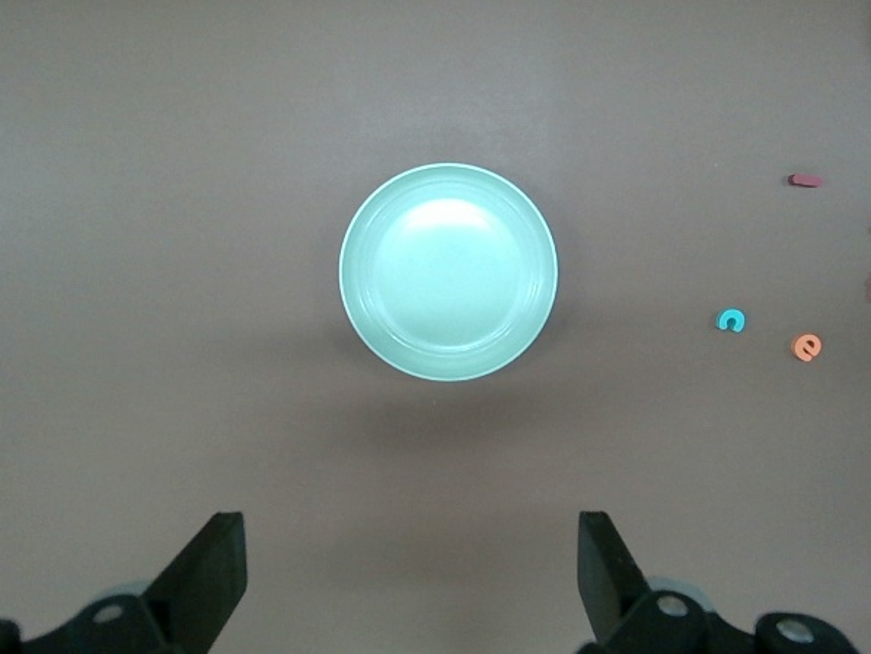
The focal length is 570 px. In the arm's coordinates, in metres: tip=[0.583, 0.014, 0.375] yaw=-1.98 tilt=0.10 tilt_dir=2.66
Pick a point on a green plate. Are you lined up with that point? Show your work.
Green plate: at (447, 273)
Going straight down, the gripper lands at: (440, 302)
Offset right in the picture ≈ 0.008 m
Offset up in the picture ≈ 0.027 m
Picture right, in the arm's axes = (cos(yaw), sin(yaw)) = (cos(-1.98), sin(-1.98)) = (-0.398, -0.917)
Picture up, in the arm's axes = (-sin(yaw), cos(yaw)) = (0.917, -0.398)
Move = offset right · picture right + offset up · picture up = 0.008 · (-0.398, -0.917) + 0.027 · (0.917, -0.398) = (0.022, -0.018) m
Target = tip + move = (0.583, 0.014) + (0.022, -0.018) = (0.605, -0.004) m
Distance to move = √(0.022² + (-0.018)²) = 0.028 m
Lined up (within 0.02 m)? 0.028 ≥ 0.02, so no
